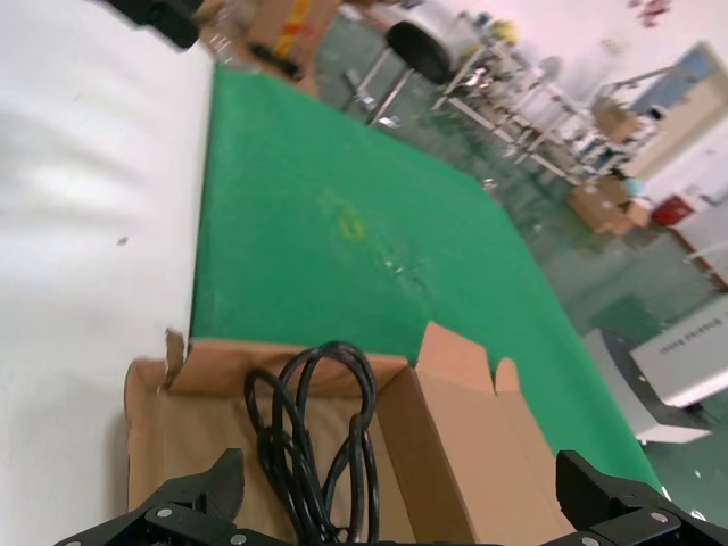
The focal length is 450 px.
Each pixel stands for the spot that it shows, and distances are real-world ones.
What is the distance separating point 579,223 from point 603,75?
173.6 cm

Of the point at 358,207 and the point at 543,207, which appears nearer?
the point at 358,207

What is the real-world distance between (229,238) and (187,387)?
167 millimetres

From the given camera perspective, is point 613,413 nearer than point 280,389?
No

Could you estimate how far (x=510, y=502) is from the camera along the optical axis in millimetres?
369

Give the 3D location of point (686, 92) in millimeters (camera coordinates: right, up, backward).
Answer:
(3585, 2051, -4934)

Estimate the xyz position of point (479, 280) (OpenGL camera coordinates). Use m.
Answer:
(0.163, -0.007, -0.646)

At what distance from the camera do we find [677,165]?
5.468 meters

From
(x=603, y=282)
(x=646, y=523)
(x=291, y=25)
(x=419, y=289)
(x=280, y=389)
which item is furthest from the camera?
(x=603, y=282)

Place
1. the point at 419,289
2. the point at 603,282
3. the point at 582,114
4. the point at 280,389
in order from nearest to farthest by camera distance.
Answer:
the point at 280,389, the point at 419,289, the point at 603,282, the point at 582,114

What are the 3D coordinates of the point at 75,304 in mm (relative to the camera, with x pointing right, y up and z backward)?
(-194, -19, -294)

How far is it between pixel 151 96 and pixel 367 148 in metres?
0.329

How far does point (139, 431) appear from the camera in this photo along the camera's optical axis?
0.223m

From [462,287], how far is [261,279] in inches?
11.99

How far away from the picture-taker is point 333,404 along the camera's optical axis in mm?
352

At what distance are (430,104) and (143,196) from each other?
4235 millimetres

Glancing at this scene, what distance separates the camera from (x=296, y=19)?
1.556 metres

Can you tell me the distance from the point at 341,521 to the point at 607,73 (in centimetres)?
562.9

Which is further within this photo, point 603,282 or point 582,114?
point 582,114

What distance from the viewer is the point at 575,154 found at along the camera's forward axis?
5009 mm

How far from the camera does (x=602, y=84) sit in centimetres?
479.4

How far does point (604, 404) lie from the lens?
60.6cm

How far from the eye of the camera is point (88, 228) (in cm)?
33.7
